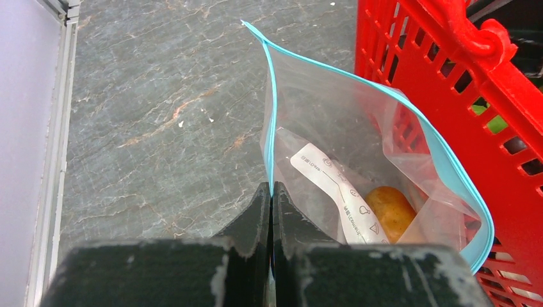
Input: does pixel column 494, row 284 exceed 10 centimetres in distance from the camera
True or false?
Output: true
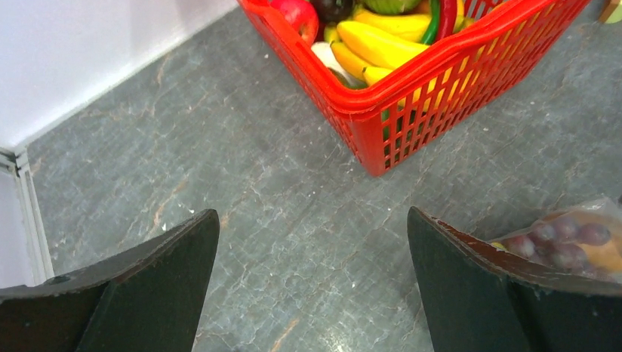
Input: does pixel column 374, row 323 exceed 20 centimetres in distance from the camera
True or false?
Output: true
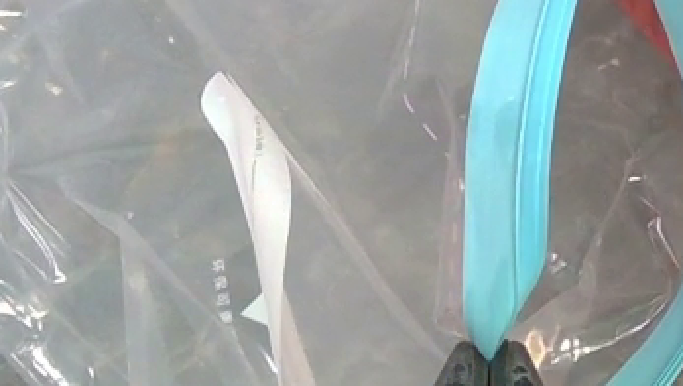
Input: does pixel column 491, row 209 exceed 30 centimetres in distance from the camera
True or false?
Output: false
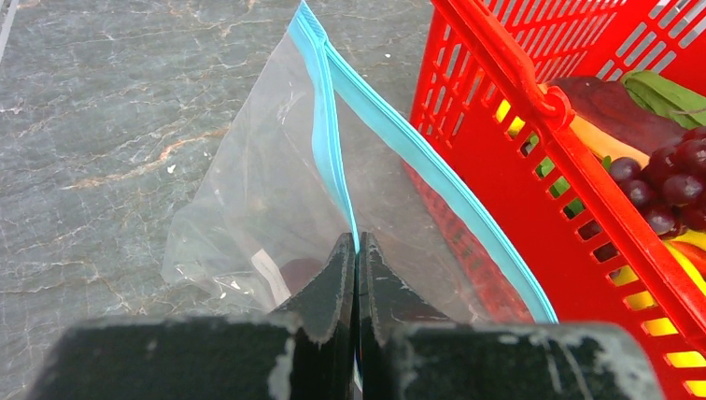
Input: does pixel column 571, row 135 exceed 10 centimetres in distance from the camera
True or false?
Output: true
